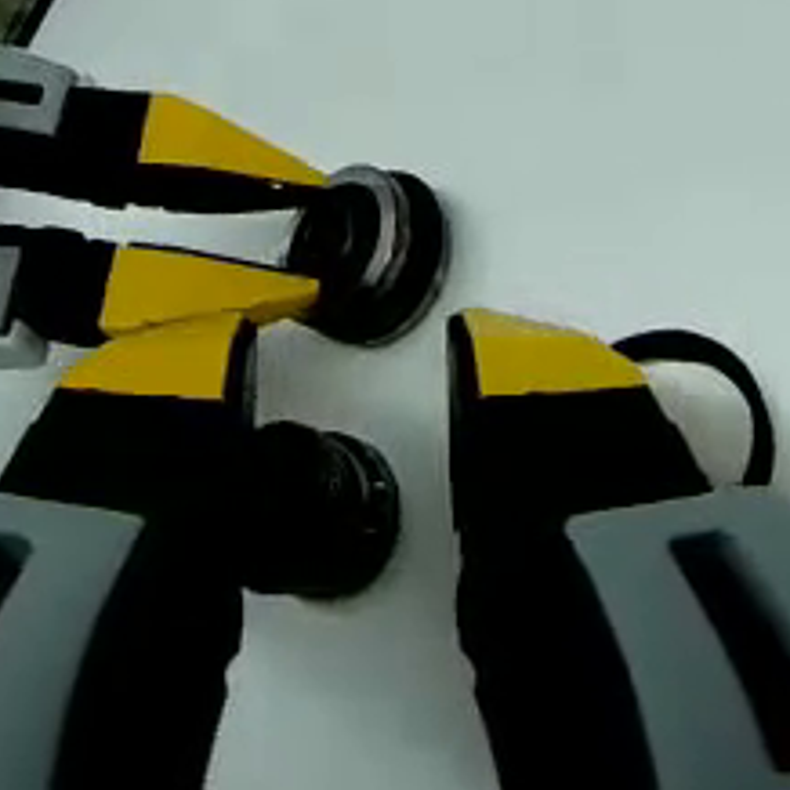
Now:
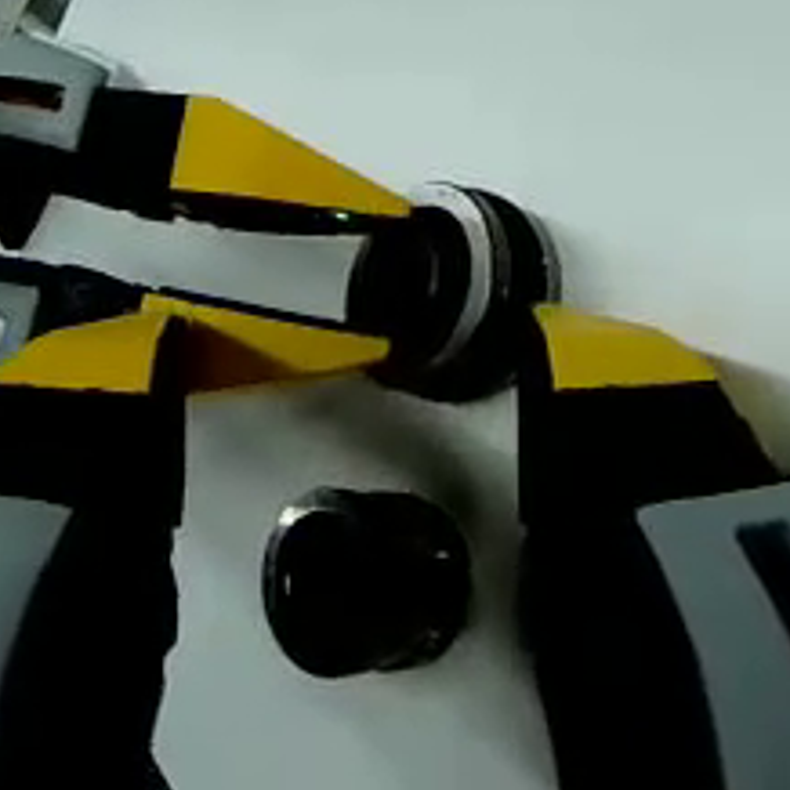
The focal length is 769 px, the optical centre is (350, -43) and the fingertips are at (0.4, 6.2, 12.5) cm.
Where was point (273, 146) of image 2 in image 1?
[222, 131]
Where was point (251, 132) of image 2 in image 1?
[204, 119]
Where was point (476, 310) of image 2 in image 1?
[381, 261]
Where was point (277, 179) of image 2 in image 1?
[225, 155]
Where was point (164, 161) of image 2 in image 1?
[133, 142]
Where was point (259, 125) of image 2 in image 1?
[209, 114]
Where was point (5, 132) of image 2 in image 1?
out of view
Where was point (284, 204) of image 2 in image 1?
[231, 175]
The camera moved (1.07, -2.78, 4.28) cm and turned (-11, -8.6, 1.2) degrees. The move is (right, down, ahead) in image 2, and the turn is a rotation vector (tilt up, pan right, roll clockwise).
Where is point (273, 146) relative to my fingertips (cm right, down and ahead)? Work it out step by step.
Same point in image 1: (222, 131)
Lens distortion: small
Corrected for the turn = (222, 131) rotated by (11, 8.6, -1.2) degrees = (343, -20)
Disparity in y = -20 - 146 = -166 px
Pixels from centre = -20 - (-43) = 23 px
Depth = (focal length · move down - pixels from centre · move ahead) / disparity = (769 · (-2.78) - 23 · 4.28) / (-166) = (-2137.82 - 98.44) / (-166) = -2236.26 / (-166) = 13.5 cm
Right of the camera = (x - centre x) · depth / focal length = (273 - 350) · 13.5 / 769 = -1.4 cm
Down from the camera = (y - centre y) · depth / focal length = (146 - (-43)) · 13.5 / 769 = 3.3 cm
From the fingertips = (right, down, depth) - fingertips = (-1.4, 3.3, 13.5) - (0.4, 6.2, 12.5) = (-1.8, -2.9, 1.0) cm
Would the fingertips close on that exact spot? no
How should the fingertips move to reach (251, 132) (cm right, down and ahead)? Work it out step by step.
Same point in image 1: (204, 119)
Lens distortion: small
Corrected for the turn = (204, 119) rotated by (11, 8.6, -1.2) degrees = (325, -31)
Disparity in y = -31 - 132 = -163 px
Pixels from centre = -31 - (-43) = 12 px
Depth = (focal length · move down - pixels from centre · move ahead) / disparity = (769 · (-2.78) - 12 · 4.28) / (-163) = (-2137.82 - 51.36) / (-163) = -2189.18 / (-163) = 13.4 cm
Right of the camera = (x - centre x) · depth / focal length = (251 - 350) · 13.4 / 769 = -1.7 cm
Down from the camera = (y - centre y) · depth / focal length = (132 - (-43)) · 13.4 / 769 = 3.0 cm
From the fingertips = (right, down, depth) - fingertips = (-1.7, 3.0, 13.4) - (0.4, 6.2, 12.5) = (-2.1, -3.2, 0.9) cm
Would the fingertips close on that exact spot? no
